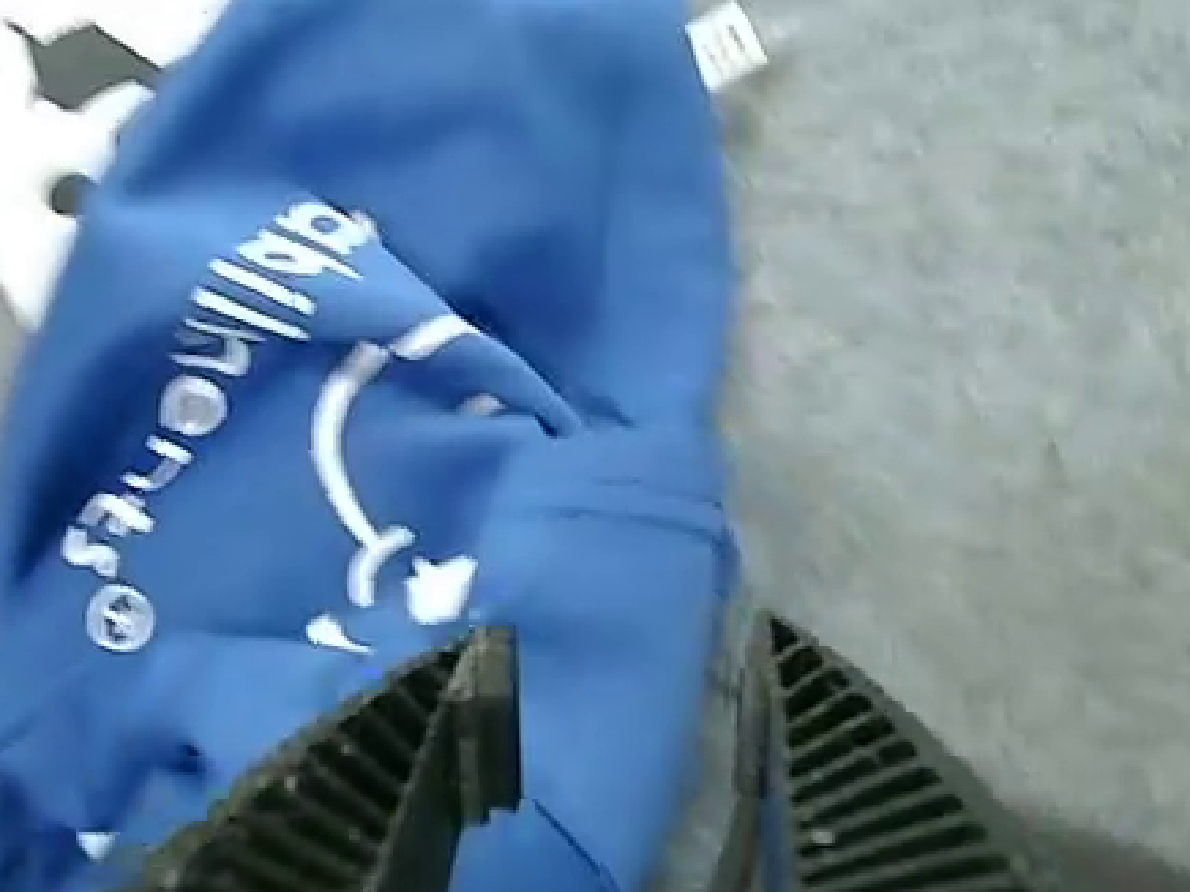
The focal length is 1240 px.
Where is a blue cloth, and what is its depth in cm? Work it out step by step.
Pixel: (367, 383)
Edge pixels: (44, 325), (728, 577)
Size in the image = √((728 − 44)² + (577 − 325)²) = 729 px
Actual size ≈ 15.0 cm
Depth = focal length × actual size / size in the image = 1240 × 15.0 / 729 = 25.5 cm
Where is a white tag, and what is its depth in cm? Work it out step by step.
Pixel: (724, 39)
Edge pixels: (707, 11), (741, 79)
Size in the image = √((741 − 707)² + (79 − 11)²) = 76 px
Actual size ≈ 1.9 cm
Depth = focal length × actual size / size in the image = 1240 × 1.9 / 76 = 31.0 cm
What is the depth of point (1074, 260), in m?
0.288
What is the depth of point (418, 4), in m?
0.263
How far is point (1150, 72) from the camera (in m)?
0.294
